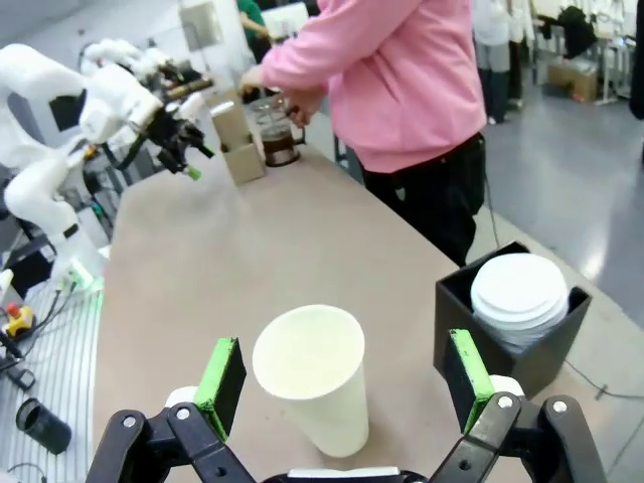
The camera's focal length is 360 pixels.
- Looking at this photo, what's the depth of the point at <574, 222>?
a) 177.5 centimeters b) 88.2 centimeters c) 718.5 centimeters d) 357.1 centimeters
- a
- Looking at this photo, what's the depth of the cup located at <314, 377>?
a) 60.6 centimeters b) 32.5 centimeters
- b
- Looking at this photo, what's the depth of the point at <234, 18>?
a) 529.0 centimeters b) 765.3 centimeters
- a
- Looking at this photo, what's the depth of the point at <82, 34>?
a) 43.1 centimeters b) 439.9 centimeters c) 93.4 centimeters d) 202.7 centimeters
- b
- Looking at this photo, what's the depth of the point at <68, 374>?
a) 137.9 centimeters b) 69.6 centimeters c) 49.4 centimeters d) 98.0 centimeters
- b
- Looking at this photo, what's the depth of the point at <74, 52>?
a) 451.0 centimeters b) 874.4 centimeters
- a
